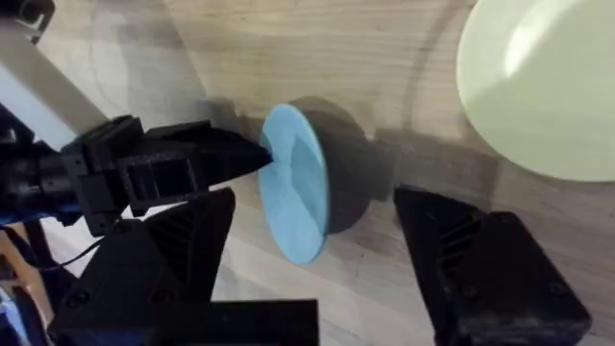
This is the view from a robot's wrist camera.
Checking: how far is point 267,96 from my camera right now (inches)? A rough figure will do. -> About 11 inches
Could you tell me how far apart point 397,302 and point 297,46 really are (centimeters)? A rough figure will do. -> About 20 centimeters
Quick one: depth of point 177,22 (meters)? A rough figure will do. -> About 0.31 meters
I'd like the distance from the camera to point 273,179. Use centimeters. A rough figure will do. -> About 28 centimeters
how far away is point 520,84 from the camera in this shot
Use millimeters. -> About 176 millimeters
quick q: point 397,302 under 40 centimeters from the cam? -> Yes
